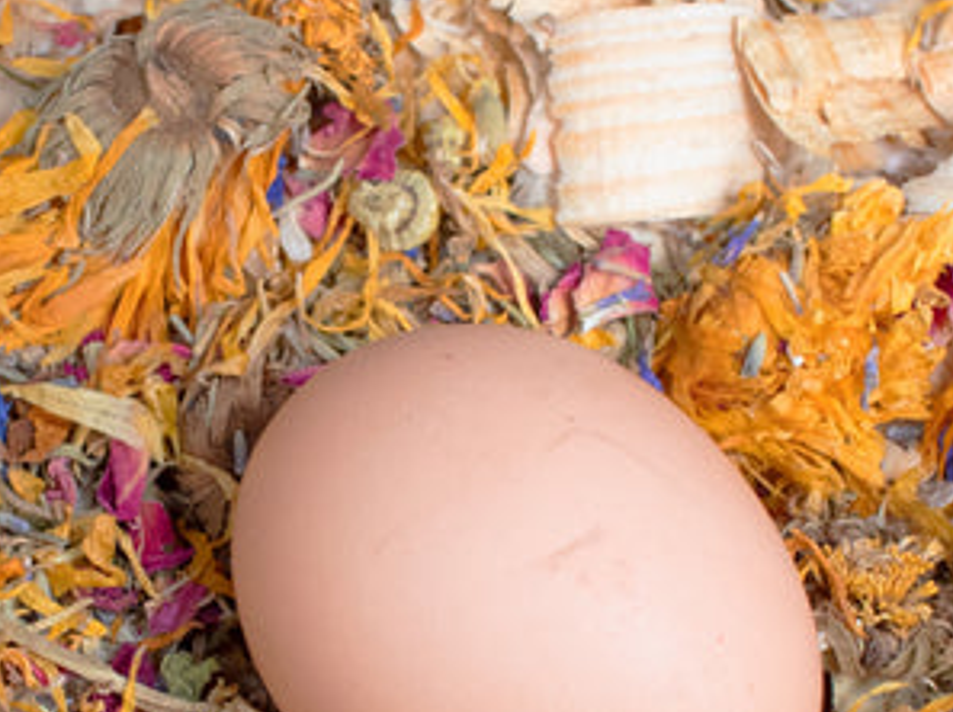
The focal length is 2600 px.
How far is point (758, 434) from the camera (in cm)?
24.4
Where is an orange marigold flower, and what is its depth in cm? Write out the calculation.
Position in the image: (813, 335)
Opposite edges: (749, 473), (887, 184)
Span in pixels = sqrt((887 - 749)**2 + (473 - 184)**2) = 320 px
Physical span ~ 3.0 cm
Distance = focal length * physical span / span in pixels = 2600 * 3.0 / 320 = 24.4 cm
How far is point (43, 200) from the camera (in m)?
0.243
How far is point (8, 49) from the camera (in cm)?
25.6
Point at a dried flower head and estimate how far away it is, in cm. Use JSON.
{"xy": [120, 187], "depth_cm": 24.4}
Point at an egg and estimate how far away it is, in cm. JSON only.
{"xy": [527, 601], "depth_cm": 21.4}
